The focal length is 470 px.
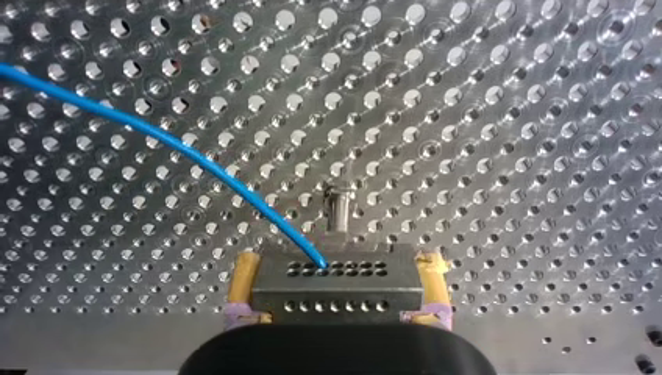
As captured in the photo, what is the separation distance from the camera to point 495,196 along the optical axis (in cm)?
26.5

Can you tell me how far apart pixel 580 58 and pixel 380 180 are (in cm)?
11.3

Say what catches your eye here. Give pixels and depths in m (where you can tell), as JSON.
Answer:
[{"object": "thin blue cable", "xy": [180, 149]}, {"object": "grey drilled metal connector block", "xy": [336, 297]}, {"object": "perforated metal table", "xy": [508, 117], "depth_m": 0.239}]

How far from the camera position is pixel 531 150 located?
24.8cm

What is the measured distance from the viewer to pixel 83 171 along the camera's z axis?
0.891 ft

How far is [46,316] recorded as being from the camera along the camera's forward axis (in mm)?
342

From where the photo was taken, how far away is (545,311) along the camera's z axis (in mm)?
312

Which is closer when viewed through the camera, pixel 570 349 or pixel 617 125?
pixel 617 125

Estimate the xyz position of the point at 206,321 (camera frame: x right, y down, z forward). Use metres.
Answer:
(-0.089, 0.085, 0.334)

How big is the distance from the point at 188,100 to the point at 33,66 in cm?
7.8

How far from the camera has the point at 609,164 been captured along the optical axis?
0.821ft

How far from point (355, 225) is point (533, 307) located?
5.23 inches

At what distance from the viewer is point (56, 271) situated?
31.6 centimetres

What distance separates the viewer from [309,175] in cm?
26.4

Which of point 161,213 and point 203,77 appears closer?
point 203,77

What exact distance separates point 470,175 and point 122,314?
0.256 meters

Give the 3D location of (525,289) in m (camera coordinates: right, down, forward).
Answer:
(0.123, 0.057, 0.301)

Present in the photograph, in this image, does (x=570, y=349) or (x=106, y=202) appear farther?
(x=570, y=349)
